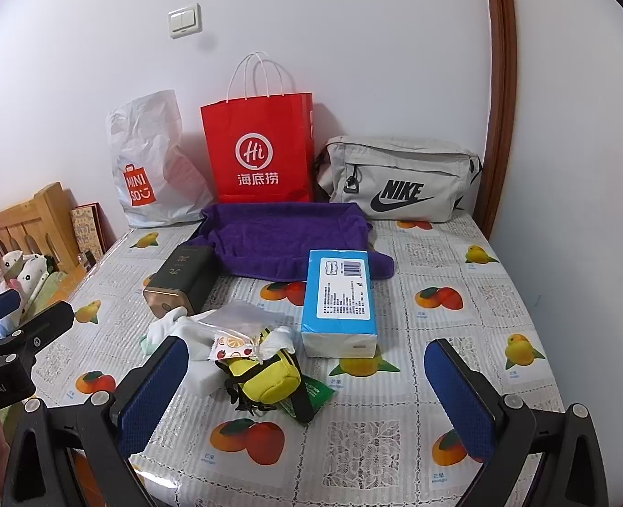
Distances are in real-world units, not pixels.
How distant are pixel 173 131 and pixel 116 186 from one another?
23.2 cm

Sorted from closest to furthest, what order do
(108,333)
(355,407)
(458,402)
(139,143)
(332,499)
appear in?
(458,402) < (332,499) < (355,407) < (108,333) < (139,143)

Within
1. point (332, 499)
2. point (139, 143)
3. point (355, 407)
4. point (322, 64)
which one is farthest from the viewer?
point (322, 64)

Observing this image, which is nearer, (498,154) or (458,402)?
(458,402)

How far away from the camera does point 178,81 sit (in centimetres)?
57.6

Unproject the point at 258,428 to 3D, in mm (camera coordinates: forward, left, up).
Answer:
(261, 58, -192)

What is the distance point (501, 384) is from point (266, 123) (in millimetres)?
609

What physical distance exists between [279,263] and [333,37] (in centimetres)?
53.4

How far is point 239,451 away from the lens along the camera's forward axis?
0.777 feet

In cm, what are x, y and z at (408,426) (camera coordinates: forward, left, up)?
(25.2, -10.8, -18.8)

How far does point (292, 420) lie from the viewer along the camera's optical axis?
0.270 meters

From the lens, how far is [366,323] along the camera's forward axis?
315mm

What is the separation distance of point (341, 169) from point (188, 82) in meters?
0.464

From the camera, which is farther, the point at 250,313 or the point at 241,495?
the point at 250,313

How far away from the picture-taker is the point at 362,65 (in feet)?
1.802

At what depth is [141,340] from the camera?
13.93 inches

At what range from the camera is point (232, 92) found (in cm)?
59.9

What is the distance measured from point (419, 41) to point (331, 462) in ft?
2.637

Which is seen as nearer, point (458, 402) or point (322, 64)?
point (458, 402)

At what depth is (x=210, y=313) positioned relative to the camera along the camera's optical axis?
35.7cm

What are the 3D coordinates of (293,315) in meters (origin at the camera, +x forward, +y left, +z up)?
(0.402, 0.026, -0.091)

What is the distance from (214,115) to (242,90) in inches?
5.21

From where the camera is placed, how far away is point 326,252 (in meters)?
0.422
